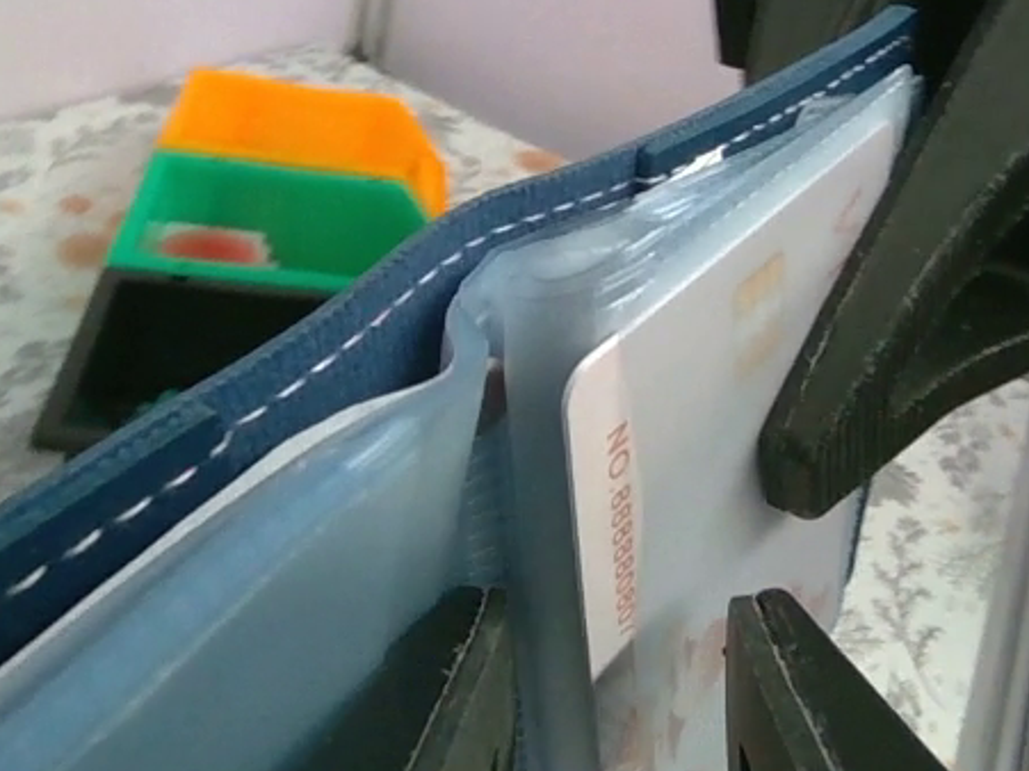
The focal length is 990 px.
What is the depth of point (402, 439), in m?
0.070
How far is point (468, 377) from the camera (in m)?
0.073
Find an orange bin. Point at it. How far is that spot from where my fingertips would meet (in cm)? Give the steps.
Where the fingertips would meet: at (623, 644), depth ≈ 9.5 cm
Orange bin: at (247, 117), depth ≈ 66.3 cm
Forward = object depth − fingertip depth = 66.3 − 9.5 = 56.8 cm
Right of the fingertips ≈ -24.2 cm
Down from the fingertips ≈ -14.8 cm
Distance = √(forward² + right² + down²) = √(56.8² + (-24.2)² + (-14.8)²) = 63.5 cm
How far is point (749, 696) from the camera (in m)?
0.082
